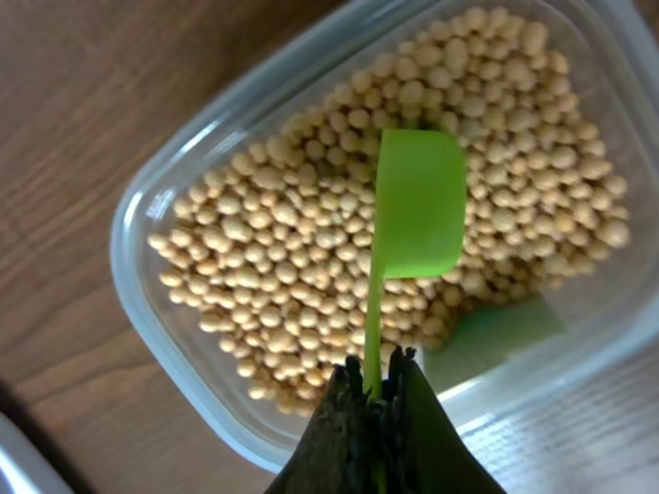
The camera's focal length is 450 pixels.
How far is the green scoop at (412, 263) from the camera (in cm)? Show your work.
Real span ~ 2.3 cm
Edge pixels: (371, 261), (452, 266)
Apparent span = sqrt((452 - 371)**2 + (266 - 261)**2) = 81 px
Depth = focal length * real span / apparent span = 450 * 2.3 / 81 = 12.8 cm
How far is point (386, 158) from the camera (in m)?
0.120
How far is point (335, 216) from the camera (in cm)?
14.1
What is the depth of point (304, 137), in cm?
13.6
